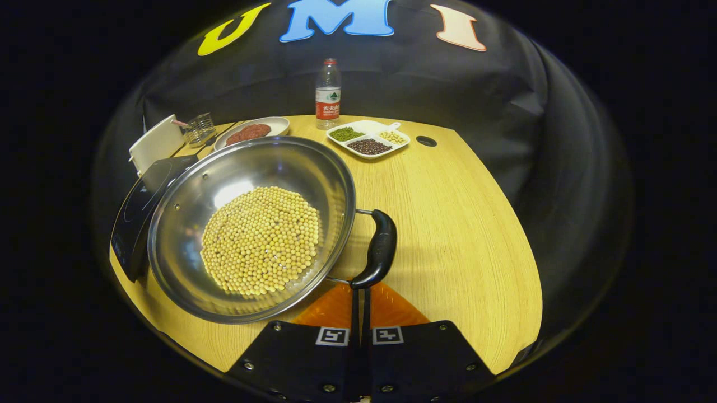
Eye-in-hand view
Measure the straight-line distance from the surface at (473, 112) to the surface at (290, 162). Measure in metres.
about 0.57 m

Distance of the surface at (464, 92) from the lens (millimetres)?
about 369 mm

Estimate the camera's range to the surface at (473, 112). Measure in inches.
about 16 in

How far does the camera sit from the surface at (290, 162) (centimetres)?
about 24 cm

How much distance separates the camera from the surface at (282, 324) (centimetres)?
about 6 cm

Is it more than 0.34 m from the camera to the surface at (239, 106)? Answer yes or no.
yes

